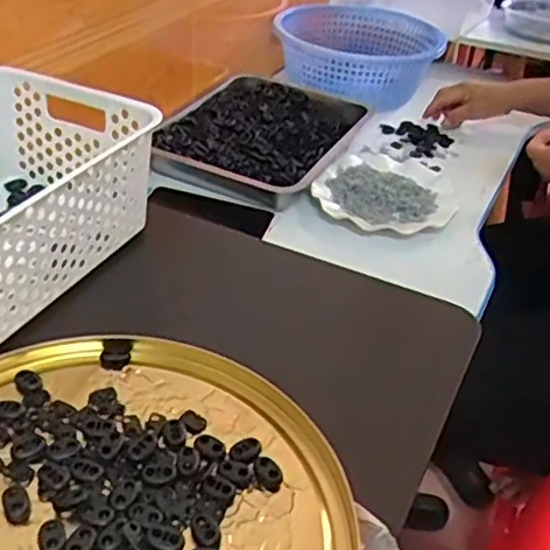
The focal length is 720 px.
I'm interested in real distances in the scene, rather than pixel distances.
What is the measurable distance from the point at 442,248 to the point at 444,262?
1.7cm

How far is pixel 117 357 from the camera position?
51.4 centimetres

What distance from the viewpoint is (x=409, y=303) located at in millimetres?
635

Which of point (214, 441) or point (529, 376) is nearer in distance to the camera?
point (214, 441)

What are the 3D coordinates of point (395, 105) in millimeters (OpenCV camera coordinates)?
(201, -283, 1197)

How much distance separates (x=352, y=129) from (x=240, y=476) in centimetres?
74.8

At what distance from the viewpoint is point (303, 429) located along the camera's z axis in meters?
0.47

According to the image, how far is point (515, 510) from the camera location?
1170 millimetres

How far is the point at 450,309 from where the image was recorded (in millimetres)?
617

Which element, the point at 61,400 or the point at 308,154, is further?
the point at 308,154

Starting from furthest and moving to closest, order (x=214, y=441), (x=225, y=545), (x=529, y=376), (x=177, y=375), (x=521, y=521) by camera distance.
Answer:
(x=521, y=521) → (x=529, y=376) → (x=177, y=375) → (x=214, y=441) → (x=225, y=545)

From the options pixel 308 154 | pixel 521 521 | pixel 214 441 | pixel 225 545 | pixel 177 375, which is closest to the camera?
pixel 225 545

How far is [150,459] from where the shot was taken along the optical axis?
43.9 cm

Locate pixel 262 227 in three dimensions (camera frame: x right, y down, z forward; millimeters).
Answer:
(-16, -61, 926)

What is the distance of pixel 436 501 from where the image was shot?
4.345 feet

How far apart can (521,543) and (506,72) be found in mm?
920

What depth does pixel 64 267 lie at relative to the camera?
56.4 centimetres

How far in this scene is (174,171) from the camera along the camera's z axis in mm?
928

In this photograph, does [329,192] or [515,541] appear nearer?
[329,192]

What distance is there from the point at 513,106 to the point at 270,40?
40.3 centimetres

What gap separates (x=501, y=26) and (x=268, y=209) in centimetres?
77.7

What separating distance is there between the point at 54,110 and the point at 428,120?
2.215ft

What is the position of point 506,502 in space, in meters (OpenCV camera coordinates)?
(0.378, 0.373, 1.193)
